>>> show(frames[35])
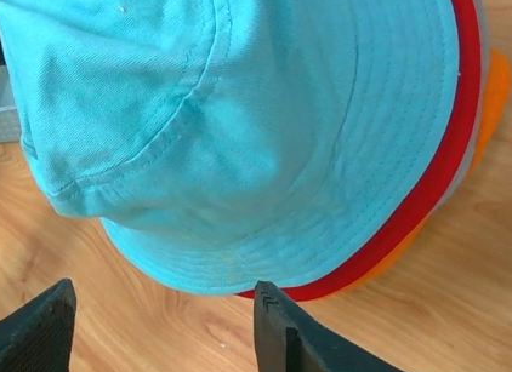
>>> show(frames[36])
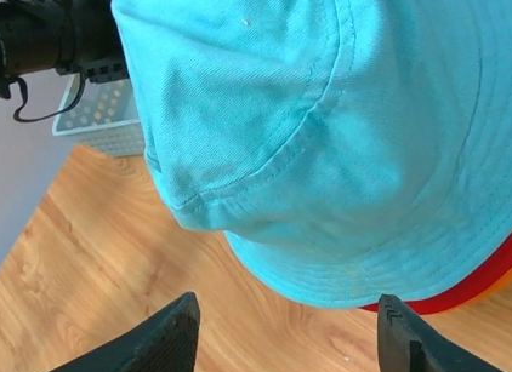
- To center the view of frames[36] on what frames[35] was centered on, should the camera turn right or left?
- Right
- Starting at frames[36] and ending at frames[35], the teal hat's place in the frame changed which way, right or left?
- Left
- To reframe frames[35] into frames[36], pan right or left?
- Left
